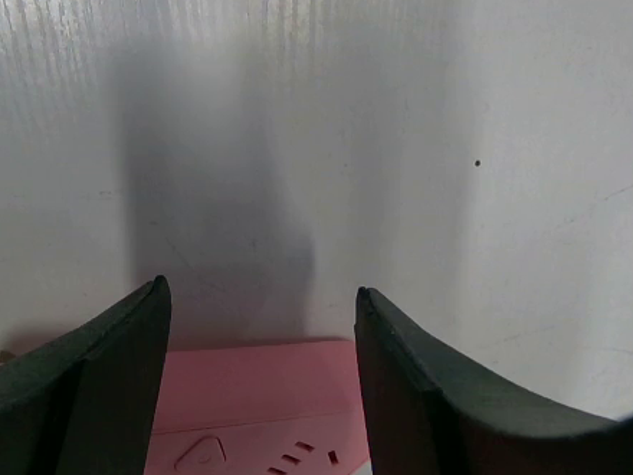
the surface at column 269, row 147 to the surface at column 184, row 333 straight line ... 7.0 centimetres
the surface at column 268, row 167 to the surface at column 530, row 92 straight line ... 8.7 centimetres
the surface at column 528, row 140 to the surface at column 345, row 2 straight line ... 7.7 centimetres
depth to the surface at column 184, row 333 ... 18.9 centimetres
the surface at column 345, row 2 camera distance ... 15.7 centimetres
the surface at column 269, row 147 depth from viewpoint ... 16.9 centimetres
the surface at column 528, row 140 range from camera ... 18.8 centimetres
